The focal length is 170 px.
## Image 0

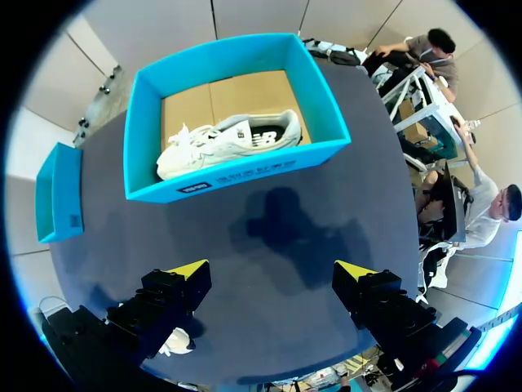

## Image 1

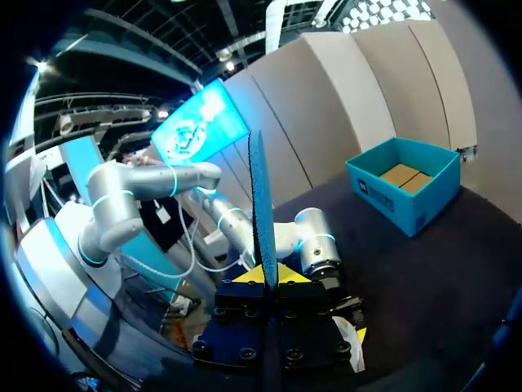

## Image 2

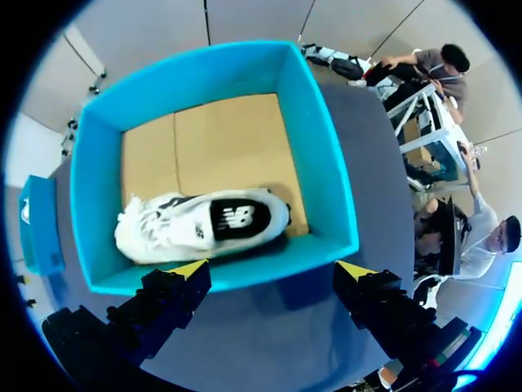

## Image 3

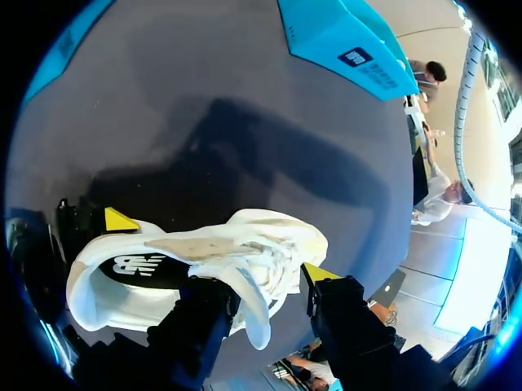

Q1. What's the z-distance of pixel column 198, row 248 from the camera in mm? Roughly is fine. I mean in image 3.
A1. 118

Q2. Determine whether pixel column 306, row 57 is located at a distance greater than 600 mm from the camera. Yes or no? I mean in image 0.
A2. no

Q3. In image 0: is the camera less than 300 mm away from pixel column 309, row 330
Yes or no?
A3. no

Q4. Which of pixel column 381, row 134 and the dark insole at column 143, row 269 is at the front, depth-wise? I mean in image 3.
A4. dark insole at column 143, row 269

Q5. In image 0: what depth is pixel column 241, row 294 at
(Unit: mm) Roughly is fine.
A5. 345

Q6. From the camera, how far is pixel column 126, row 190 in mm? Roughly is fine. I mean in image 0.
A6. 202

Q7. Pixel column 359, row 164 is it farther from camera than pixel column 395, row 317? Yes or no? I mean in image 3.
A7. no

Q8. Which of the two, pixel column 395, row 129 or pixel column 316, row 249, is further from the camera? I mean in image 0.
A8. pixel column 395, row 129

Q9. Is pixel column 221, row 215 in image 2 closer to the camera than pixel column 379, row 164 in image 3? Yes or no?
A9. yes

